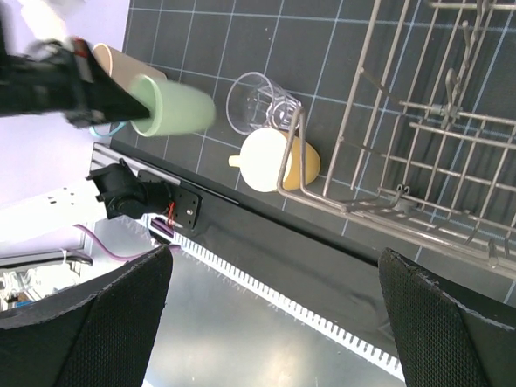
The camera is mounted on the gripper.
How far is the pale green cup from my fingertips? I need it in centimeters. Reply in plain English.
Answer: Around 38.0 cm, I'd say.
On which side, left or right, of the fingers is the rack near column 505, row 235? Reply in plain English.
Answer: Right.
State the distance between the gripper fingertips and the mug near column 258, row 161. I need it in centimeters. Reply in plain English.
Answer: The fingertips are 30.2 cm from the mug near column 258, row 161.
